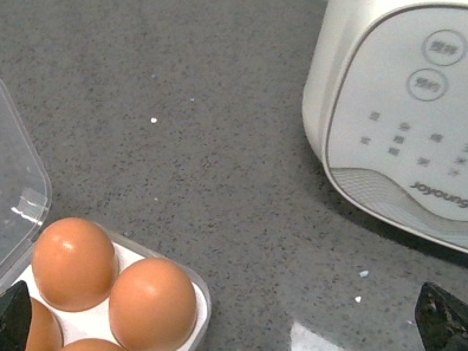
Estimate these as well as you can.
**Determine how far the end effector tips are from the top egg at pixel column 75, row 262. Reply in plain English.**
About 13.8 cm from the top egg at pixel column 75, row 262.

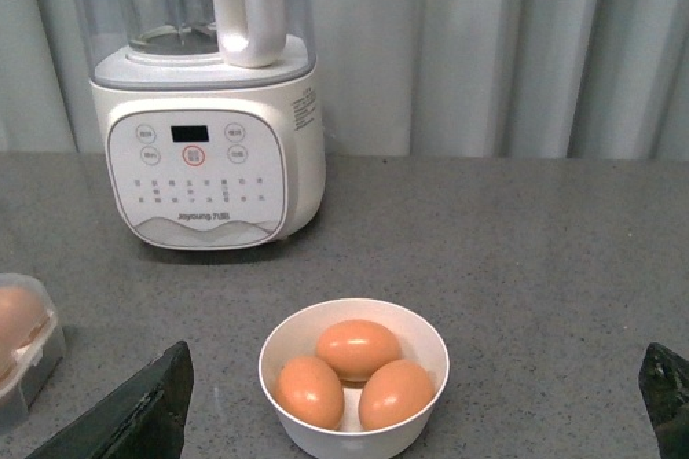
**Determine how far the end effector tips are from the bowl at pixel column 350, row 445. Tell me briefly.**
About 22.7 cm from the bowl at pixel column 350, row 445.

